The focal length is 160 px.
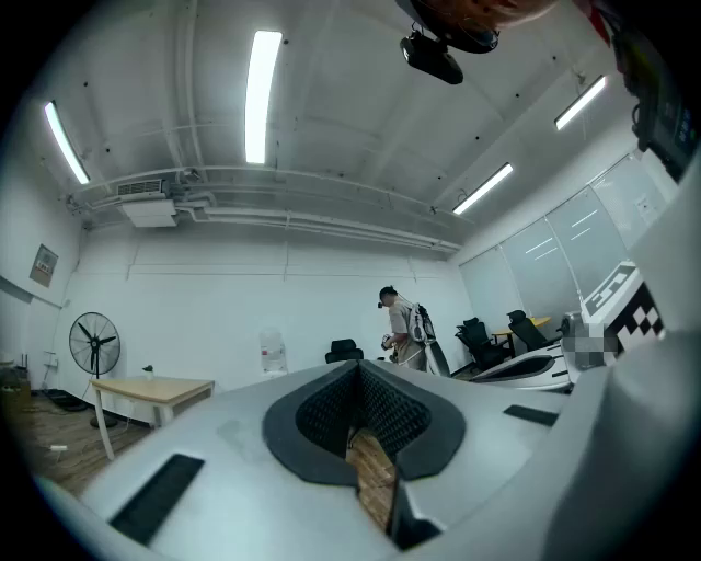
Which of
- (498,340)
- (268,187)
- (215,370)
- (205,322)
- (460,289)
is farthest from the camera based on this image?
(460,289)

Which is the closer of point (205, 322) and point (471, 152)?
point (205, 322)

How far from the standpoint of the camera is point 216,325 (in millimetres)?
1652

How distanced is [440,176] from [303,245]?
302.0 cm

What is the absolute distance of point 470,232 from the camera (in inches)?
137.79

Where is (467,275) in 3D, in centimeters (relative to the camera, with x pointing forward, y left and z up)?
(367.6, -284.6, 12.1)

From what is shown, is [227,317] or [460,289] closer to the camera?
[227,317]

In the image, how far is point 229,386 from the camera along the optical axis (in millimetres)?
1464

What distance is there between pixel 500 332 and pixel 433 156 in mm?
3468

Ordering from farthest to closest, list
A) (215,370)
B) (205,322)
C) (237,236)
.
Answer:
(237,236) > (205,322) > (215,370)

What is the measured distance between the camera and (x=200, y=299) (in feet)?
5.471

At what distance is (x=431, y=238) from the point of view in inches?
121.24

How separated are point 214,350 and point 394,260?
328.8 cm

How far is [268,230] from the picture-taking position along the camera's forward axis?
7.960 feet

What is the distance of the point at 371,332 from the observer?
248.8 cm

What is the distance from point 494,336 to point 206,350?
4704 millimetres

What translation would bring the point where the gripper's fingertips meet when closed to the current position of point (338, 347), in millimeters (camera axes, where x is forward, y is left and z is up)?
(2004, 199, -849)

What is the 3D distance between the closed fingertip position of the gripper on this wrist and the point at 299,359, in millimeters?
2174

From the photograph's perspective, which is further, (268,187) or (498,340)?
(498,340)

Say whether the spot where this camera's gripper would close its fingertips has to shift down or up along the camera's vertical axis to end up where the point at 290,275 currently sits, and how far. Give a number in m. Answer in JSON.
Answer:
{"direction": "up", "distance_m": 0.123}

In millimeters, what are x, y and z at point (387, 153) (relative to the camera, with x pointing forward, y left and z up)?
(2199, -529, 1983)

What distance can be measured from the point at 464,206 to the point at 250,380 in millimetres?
4051

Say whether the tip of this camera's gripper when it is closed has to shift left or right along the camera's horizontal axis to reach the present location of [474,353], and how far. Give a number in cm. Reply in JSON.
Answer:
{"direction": "right", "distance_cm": 203.1}

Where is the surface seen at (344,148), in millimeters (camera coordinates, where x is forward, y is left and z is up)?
(2144, 136, 2025)

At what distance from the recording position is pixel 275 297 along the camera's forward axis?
2104mm

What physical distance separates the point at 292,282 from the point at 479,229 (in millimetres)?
4140

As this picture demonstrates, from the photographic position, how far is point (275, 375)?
152.8 centimetres
